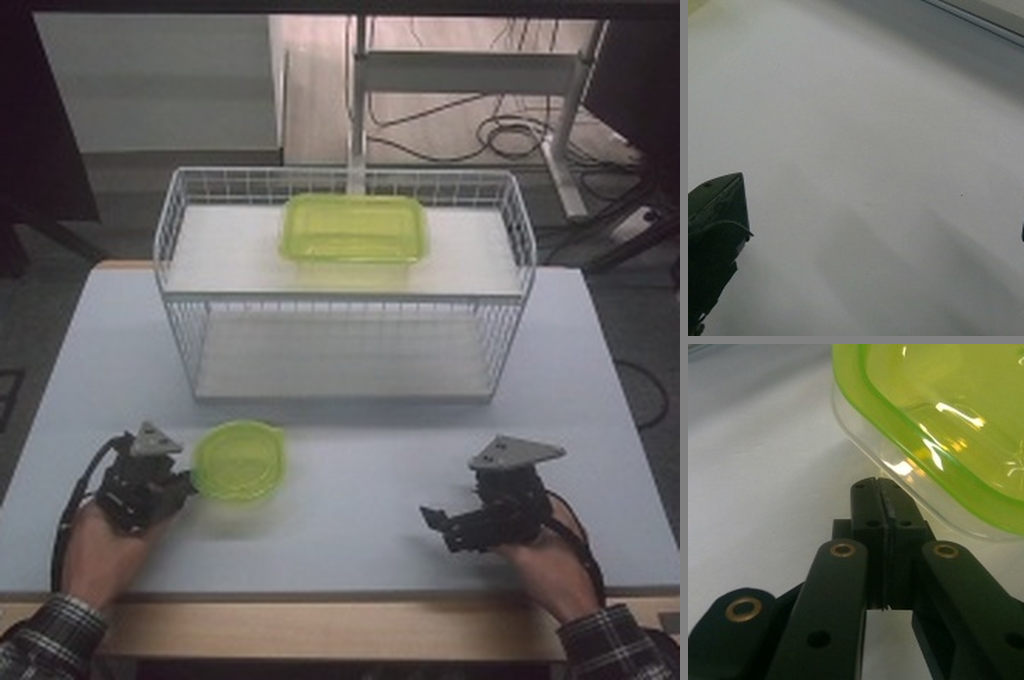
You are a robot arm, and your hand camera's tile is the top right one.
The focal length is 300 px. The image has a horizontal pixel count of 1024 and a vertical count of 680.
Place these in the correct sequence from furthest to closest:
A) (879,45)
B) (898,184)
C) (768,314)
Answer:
(879,45)
(898,184)
(768,314)

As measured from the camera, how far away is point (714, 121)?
0.164 m

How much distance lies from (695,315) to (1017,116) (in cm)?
15.8

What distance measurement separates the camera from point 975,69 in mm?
172

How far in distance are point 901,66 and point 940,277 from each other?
11.8 cm

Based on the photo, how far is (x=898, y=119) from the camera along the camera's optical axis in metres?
0.157

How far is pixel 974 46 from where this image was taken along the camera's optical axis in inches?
7.14

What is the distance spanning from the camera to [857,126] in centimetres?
15.6

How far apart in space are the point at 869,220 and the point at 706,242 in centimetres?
7.2

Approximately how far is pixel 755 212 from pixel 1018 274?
0.364 ft

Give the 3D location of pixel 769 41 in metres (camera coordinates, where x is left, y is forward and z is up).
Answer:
(0.055, 0.195, 0.081)

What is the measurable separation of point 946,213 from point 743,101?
12.3 centimetres

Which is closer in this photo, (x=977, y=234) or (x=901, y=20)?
(x=977, y=234)

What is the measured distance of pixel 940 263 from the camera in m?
0.119

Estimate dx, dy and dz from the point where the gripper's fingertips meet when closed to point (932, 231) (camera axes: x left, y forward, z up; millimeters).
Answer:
(-22, 14, -18)

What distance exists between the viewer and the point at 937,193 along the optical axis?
0.135 metres

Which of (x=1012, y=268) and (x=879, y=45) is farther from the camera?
(x=879, y=45)

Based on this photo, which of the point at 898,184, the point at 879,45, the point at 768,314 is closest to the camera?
the point at 768,314

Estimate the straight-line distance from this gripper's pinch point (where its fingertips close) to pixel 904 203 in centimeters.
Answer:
2.5

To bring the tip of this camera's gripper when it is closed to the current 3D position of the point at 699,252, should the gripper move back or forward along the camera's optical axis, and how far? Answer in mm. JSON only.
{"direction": "back", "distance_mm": 45}

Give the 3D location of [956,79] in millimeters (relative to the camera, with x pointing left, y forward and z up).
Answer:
(-56, 169, 50)

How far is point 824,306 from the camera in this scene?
11.4cm

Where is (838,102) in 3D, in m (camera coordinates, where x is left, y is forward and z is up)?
(0.009, 0.165, 0.035)

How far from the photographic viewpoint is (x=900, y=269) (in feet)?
0.391

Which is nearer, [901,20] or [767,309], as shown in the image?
[767,309]

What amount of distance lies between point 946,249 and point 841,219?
4.5 centimetres

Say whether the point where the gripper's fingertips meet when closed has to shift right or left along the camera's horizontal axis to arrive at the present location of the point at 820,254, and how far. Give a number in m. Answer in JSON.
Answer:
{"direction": "left", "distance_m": 0.024}
